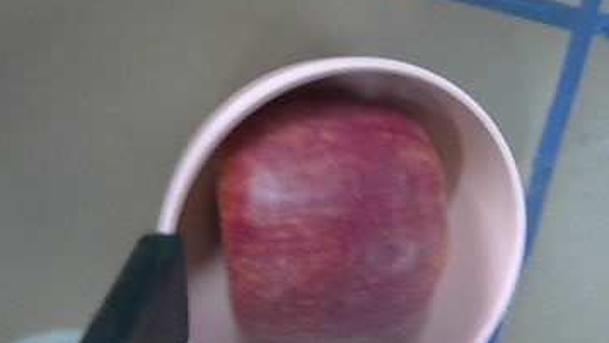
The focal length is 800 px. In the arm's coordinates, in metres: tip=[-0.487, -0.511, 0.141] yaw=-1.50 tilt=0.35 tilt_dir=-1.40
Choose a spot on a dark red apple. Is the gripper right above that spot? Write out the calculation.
Dark red apple: at (330, 191)
Where the gripper would land: (320, 152)
Offset right in the image ≈ 0.001 m
Offset up in the image ≈ -0.011 m
Image right, in the arm's axes = (cos(yaw), sin(yaw)) = (cos(-1.50), sin(-1.50)) = (0.071, -0.997)
Image up, in the arm's axes = (-sin(yaw), cos(yaw)) = (0.997, 0.071)
Move = offset right × image right + offset up × image up = 0.001 × (0.071, -0.997) + (-0.011) × (0.997, 0.071) = (-0.011, -0.002) m
New position = tip + move = (-0.487, -0.511) + (-0.011, -0.002) = (-0.498, -0.513) m
Length of the move = √((-0.011)² + (-0.002)²) = 0.011 m
Lined up (within 0.02 m)? 0.011 < 0.02, so yes
